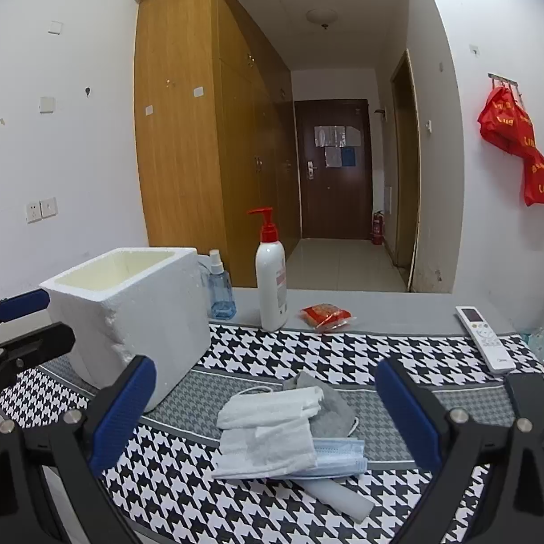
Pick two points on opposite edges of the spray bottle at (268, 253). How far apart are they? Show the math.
Actual size ≈ 19.6 cm
Edge pixels: (264, 208), (277, 328)
Size in pixels = sqrt((277 - 264)^2 + (328 - 208)^2) = 121 px
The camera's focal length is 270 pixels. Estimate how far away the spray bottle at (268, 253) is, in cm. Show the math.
Distance from the camera = focal length * actual size / size in pixels = 270 * 19.6 / 121 = 43.7 cm
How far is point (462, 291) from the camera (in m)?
1.154
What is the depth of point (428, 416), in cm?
6.5
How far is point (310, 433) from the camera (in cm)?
18.4
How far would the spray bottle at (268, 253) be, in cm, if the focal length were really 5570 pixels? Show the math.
Distance from the camera = focal length * actual size / size in pixels = 5570 * 19.6 / 121 = 902.2 cm
